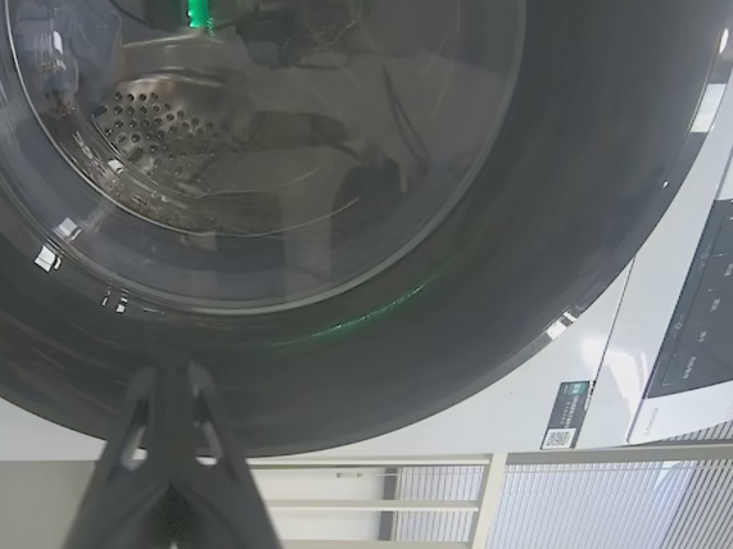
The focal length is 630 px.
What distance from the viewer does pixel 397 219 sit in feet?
1.197

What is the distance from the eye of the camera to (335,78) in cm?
33.3

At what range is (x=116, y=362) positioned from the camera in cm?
35.2

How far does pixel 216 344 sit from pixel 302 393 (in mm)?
59

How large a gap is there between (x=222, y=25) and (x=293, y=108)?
0.189 feet

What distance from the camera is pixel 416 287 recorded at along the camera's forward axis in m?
0.372

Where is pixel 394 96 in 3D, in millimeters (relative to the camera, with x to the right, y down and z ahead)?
(14, -92, 340)

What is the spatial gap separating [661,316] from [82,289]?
0.359 meters

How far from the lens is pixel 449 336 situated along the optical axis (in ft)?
1.241

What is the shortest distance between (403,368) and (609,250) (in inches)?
4.80

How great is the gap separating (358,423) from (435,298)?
0.088 meters

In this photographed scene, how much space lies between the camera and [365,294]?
37.4 centimetres

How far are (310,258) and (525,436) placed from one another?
0.220 m

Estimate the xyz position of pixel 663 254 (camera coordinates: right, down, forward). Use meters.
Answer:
(0.168, -0.011, 0.421)

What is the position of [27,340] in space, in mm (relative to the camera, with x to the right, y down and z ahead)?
(-194, 40, 328)

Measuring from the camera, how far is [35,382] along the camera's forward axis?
33.9 cm

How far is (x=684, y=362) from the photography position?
47.9cm

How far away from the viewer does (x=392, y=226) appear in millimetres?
366
